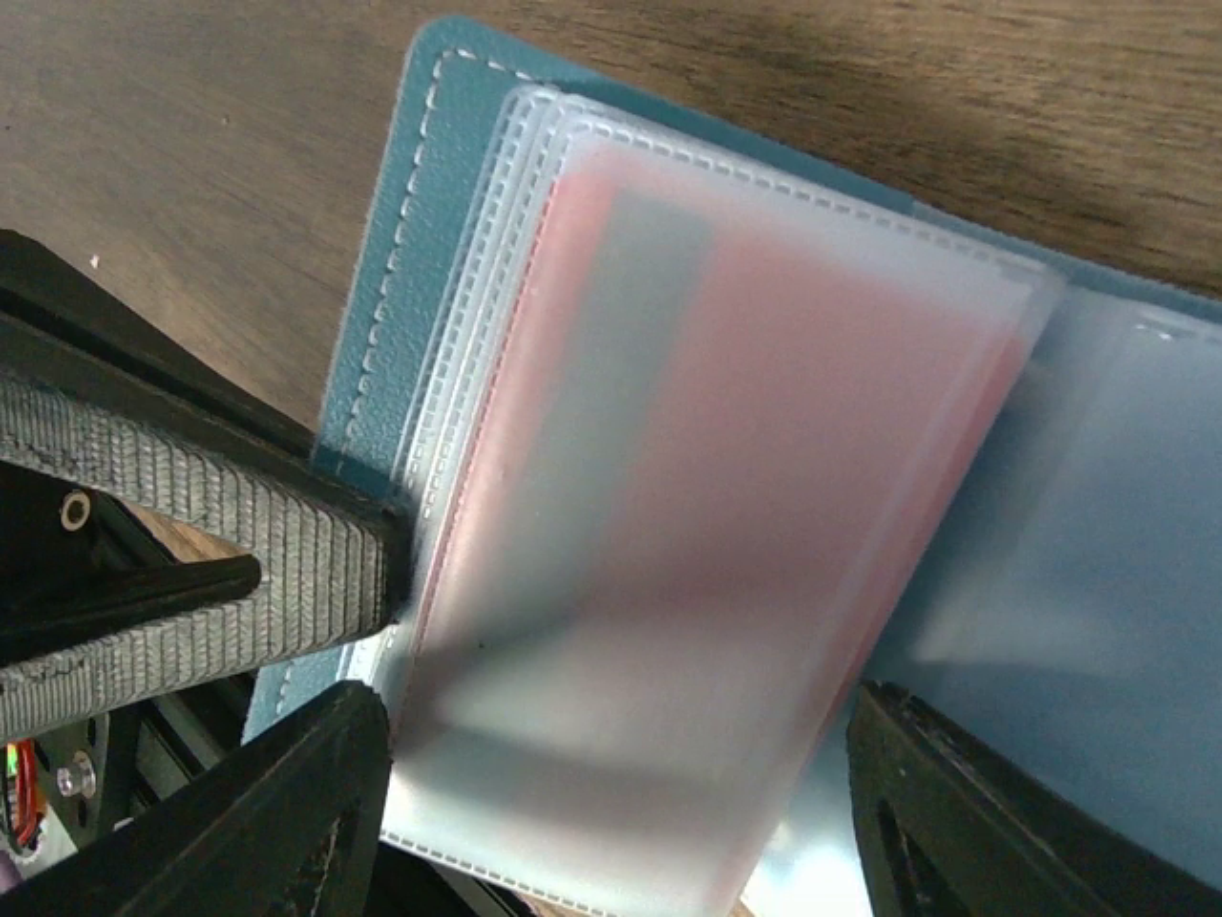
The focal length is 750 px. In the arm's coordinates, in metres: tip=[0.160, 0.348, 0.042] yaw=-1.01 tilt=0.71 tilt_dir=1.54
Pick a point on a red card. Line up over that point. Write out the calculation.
Red card: pixel (764, 440)
Spot straight below the gripper: (619, 727)
Offset right in the picture ≈ 0.018 m
Offset up in the picture ≈ 0.037 m
Picture right, in the arm's axes = (cos(yaw), sin(yaw)) = (cos(-1.01), sin(-1.01)) = (0.532, -0.847)
Picture up, in the arm's axes = (-sin(yaw), cos(yaw)) = (0.847, 0.532)
Move = offset right × picture right + offset up × picture up = 0.018 × (0.532, -0.847) + 0.037 × (0.847, 0.532) = (0.041, 0.004) m
Target = tip + move = (0.160, 0.348) + (0.041, 0.004) = (0.201, 0.352) m
Length of the move = √(0.041² + 0.004²) = 0.041 m
Lined up already (within 0.02 m)? 0.041 ≥ 0.02, so no
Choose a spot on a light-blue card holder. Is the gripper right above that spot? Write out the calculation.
Light-blue card holder: pixel (411, 251)
Spot straight below the gripper: (619, 727)
Offset right in the picture ≈ -0.015 m
Offset up in the picture ≈ 0.058 m
Picture right, in the arm's axes = (cos(yaw), sin(yaw)) = (cos(-1.01), sin(-1.01)) = (0.532, -0.847)
Picture up, in the arm's axes = (-sin(yaw), cos(yaw)) = (0.847, 0.532)
Move = offset right × picture right + offset up × picture up = -0.015 × (0.532, -0.847) + 0.058 × (0.847, 0.532) = (0.041, 0.044) m
Target = tip + move = (0.160, 0.348) + (0.041, 0.044) = (0.201, 0.392) m
Length of the move = √(0.041² + 0.044²) = 0.060 m
Lined up (within 0.02 m)? 0.060 ≥ 0.02, so no
